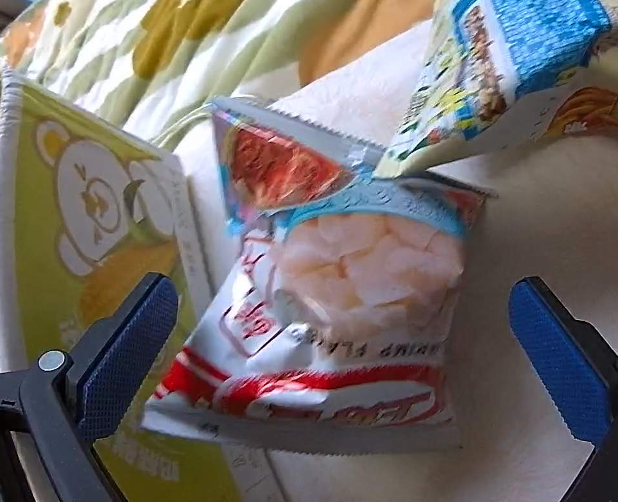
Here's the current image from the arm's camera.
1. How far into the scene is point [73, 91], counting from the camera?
about 64.0 cm
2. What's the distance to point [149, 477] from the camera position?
about 11.6 cm
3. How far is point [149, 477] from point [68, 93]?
about 78.4 cm
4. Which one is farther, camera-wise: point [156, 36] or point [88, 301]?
point [156, 36]
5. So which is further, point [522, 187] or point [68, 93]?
point [68, 93]
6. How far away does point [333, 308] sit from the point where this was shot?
about 10.1 cm
